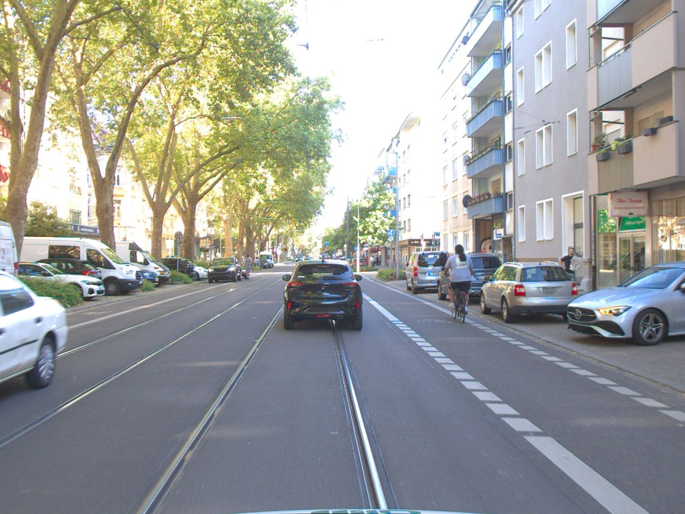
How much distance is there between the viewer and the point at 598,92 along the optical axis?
23594mm

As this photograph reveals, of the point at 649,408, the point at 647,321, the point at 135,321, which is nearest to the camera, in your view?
the point at 649,408

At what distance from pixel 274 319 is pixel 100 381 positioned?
29.4 feet

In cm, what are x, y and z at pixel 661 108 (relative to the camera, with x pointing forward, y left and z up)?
(2251, -1029, 459)

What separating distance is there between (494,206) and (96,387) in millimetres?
35176

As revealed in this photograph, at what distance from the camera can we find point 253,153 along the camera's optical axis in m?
46.1

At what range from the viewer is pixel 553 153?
31999 mm

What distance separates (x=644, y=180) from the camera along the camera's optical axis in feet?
67.0

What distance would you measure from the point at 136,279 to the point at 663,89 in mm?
22040

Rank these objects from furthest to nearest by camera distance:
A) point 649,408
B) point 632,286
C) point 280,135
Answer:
point 280,135 > point 632,286 > point 649,408

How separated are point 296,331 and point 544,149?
22.3 metres

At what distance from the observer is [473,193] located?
48443 millimetres

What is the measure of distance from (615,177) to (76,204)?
4967 cm

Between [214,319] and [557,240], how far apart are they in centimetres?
1927

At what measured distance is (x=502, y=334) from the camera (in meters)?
14.9

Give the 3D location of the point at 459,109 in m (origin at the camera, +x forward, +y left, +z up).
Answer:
(53.34, -8.97, 10.87)

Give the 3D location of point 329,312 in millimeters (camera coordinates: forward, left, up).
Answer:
(13967, 274, -1060)

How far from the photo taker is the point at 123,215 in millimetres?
77058

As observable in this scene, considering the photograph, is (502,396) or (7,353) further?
(502,396)

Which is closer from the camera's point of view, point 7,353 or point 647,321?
point 7,353

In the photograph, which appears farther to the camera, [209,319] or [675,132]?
[675,132]

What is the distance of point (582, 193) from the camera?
28.9 meters

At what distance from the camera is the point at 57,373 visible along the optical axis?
28.0 ft
